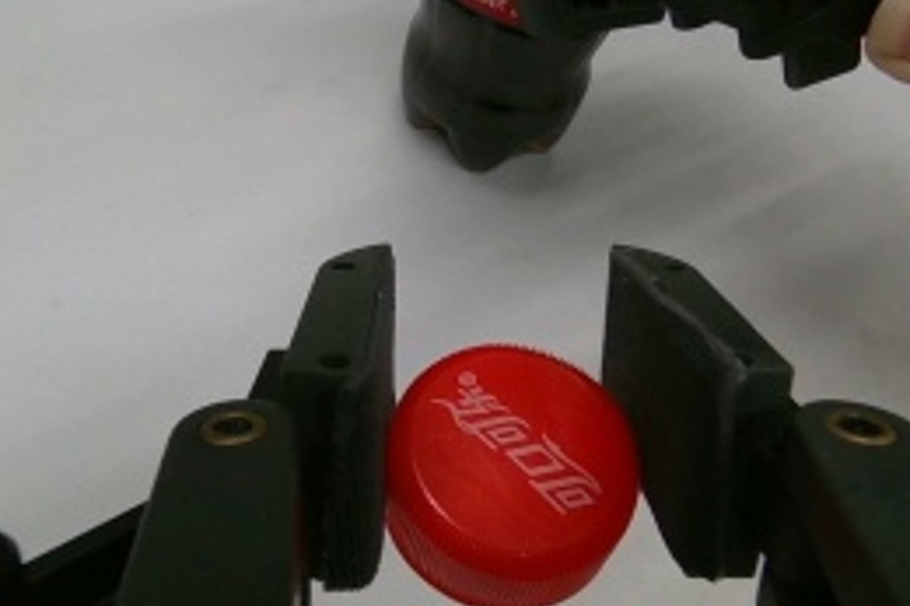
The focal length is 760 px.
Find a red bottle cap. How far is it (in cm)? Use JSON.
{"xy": [505, 474], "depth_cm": 7.8}
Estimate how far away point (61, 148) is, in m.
0.230
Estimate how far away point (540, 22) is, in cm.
18.9
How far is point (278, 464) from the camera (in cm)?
6.5
